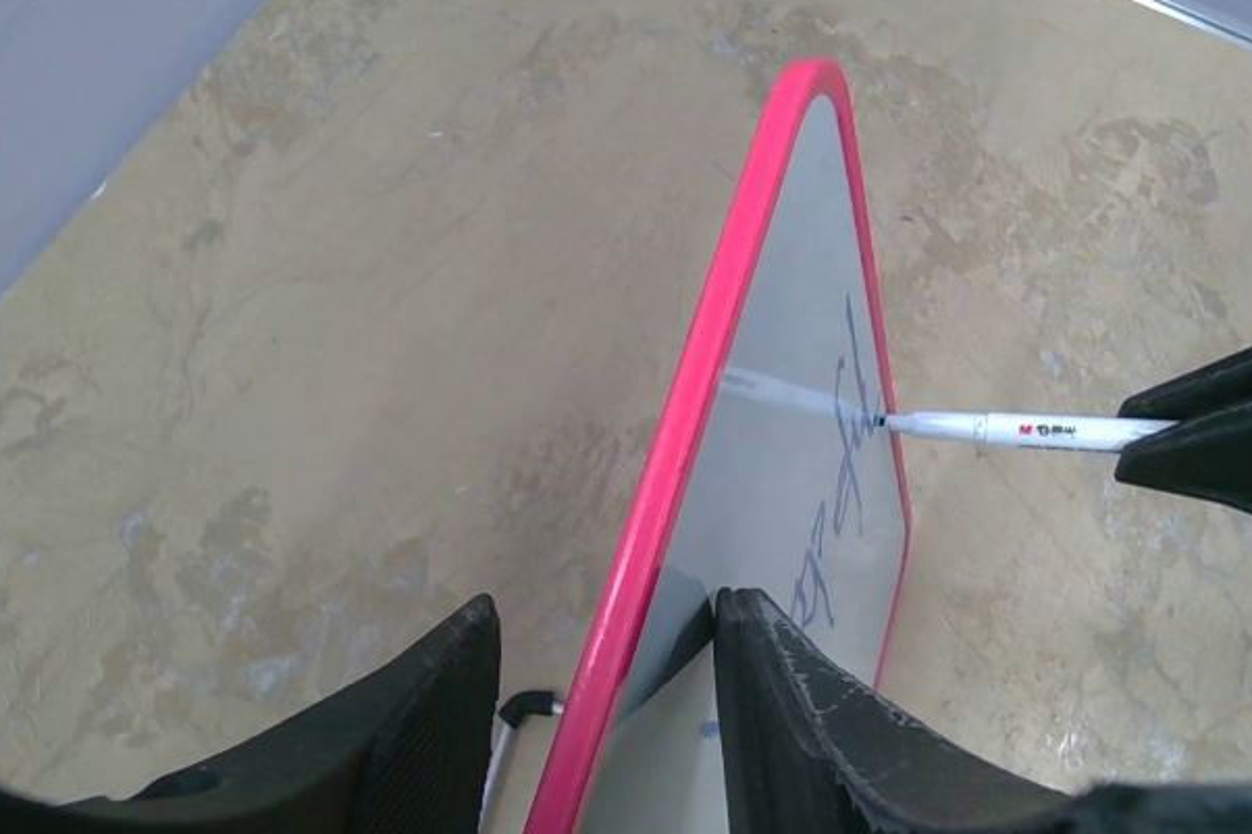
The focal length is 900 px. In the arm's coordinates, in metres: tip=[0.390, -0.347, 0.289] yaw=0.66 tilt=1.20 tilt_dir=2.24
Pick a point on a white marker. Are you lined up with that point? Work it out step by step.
White marker: pixel (988, 429)
Spot straight below the gripper: (621, 605)
Error right in the image ~ 0.099 m
Error up in the image ~ 0.069 m
Image right, in the arm's axes = (cos(yaw), sin(yaw)) = (cos(0.66), sin(0.66)) = (0.790, 0.613)
Image up, in the arm's axes = (-sin(yaw), cos(yaw)) = (-0.613, 0.790)
Move = error right * image right + error up * image up = 0.099 * (0.790, 0.613) + 0.069 * (-0.613, 0.790) = (0.036, 0.115) m
New position = tip + move = (0.390, -0.347) + (0.036, 0.115) = (0.426, -0.232) m
Length of the move = sqrt(0.036**2 + 0.115**2) = 0.121 m
Lined up (within 0.02 m)? 0.121 >= 0.02, so no
